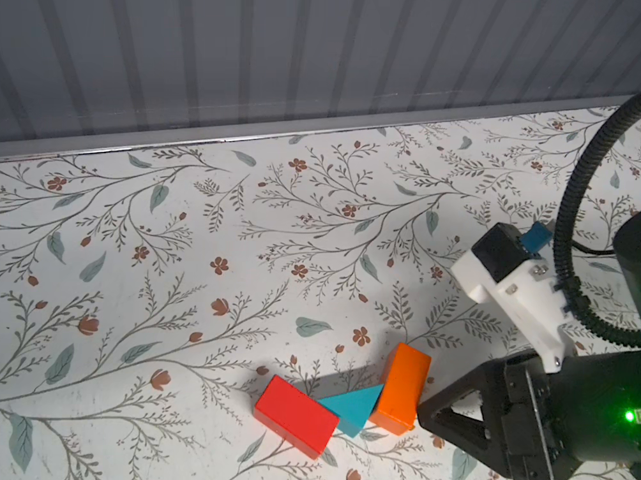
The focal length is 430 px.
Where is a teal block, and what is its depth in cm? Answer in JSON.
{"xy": [352, 405], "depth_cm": 32.3}
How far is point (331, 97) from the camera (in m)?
0.524
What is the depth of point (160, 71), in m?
0.435
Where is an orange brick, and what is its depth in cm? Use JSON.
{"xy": [394, 415], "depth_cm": 32.4}
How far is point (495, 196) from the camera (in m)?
0.495
